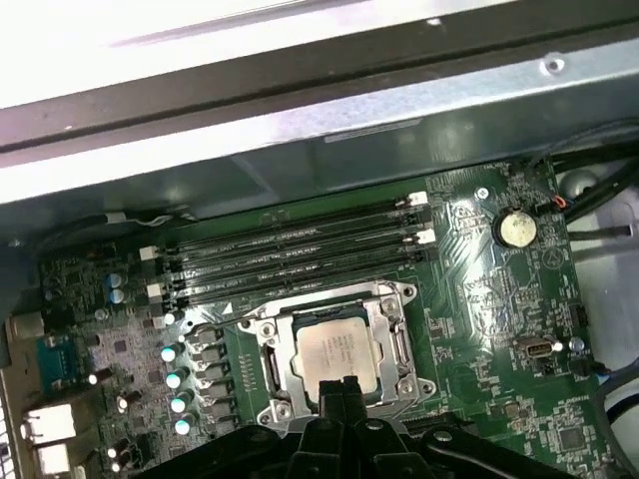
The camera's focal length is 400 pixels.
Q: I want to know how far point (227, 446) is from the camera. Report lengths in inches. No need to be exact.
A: 4 in
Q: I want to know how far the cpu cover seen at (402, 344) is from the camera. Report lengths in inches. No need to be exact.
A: 9 in
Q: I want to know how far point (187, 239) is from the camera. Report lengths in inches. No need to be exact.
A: 9 in
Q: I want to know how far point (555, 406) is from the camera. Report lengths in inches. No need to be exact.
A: 9 in
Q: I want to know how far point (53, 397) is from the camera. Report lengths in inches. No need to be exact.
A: 8 in
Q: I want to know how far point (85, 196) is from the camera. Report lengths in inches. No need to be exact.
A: 6 in
